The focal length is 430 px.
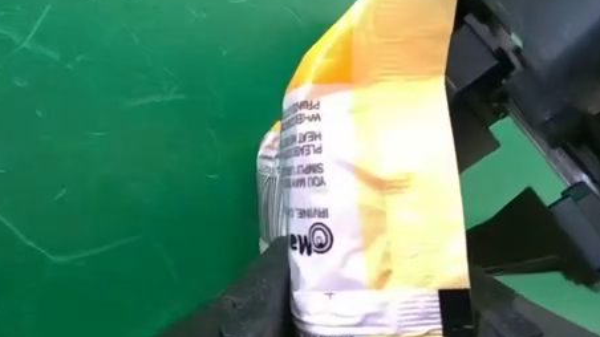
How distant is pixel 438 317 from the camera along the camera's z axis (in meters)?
0.07

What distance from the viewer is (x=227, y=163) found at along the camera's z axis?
0.535 feet

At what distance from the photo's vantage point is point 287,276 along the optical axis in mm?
83

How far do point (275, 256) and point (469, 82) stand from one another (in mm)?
96

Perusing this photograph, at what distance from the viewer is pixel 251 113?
0.560 ft

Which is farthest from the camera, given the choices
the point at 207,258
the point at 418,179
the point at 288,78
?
the point at 288,78

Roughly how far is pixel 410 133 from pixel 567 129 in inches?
3.10

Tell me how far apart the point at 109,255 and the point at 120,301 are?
15mm

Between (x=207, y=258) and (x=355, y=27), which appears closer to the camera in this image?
(x=355, y=27)

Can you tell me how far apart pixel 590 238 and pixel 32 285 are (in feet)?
0.55

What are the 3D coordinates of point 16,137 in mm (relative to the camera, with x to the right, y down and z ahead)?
(-85, -9, 131)

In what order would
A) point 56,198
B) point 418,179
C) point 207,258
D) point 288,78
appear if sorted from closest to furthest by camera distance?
point 418,179 → point 56,198 → point 207,258 → point 288,78

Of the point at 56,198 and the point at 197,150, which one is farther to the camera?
the point at 197,150

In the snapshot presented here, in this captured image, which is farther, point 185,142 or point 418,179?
point 185,142

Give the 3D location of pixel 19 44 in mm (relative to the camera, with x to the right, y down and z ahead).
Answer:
(-85, -38, 134)

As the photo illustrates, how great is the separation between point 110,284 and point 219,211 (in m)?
0.04

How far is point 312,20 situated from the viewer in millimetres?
192

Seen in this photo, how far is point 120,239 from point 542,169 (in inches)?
9.93

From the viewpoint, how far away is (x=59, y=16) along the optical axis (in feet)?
0.46

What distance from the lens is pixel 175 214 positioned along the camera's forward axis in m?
0.15

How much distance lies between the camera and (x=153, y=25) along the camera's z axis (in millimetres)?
156

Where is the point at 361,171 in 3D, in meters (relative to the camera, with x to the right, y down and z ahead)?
(0.011, 0.001, 0.079)

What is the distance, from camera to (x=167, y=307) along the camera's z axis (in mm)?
146
